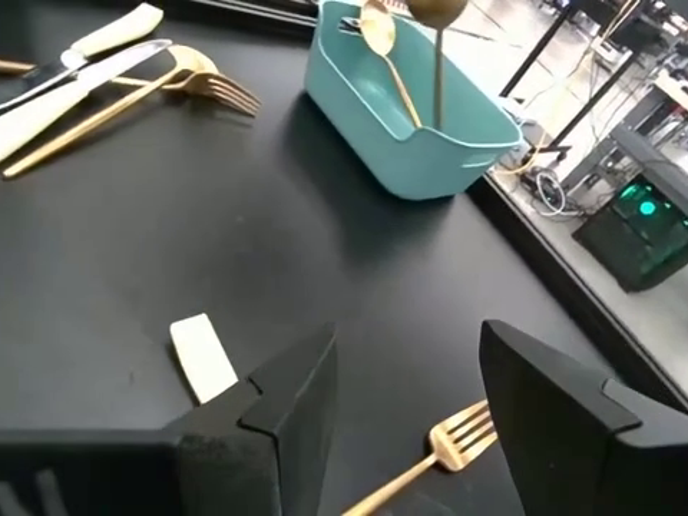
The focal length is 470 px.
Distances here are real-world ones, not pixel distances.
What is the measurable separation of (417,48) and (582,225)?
7.715 ft

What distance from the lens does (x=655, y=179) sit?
2.19 metres

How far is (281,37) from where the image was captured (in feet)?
1.74

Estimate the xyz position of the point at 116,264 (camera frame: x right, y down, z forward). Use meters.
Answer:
(-0.121, 0.004, 0.255)

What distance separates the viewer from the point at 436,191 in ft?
1.34

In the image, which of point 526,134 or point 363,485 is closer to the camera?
point 363,485

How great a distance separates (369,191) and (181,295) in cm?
20.4

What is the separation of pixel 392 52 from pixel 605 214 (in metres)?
2.32

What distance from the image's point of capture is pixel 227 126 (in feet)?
1.24

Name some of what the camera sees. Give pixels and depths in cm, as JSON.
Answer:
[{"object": "gold fork", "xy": [437, 445], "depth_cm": 26.6}, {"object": "handle", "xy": [437, 79], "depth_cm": 45.0}]

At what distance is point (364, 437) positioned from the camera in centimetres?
25.3

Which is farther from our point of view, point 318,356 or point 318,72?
point 318,72

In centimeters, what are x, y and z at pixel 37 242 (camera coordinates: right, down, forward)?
(-15.5, -0.8, 24.3)

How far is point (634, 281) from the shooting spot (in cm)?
237.3

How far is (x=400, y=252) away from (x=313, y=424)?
0.30 meters

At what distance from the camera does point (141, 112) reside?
342 mm

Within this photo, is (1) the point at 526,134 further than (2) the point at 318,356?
Yes

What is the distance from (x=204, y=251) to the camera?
28.6 centimetres
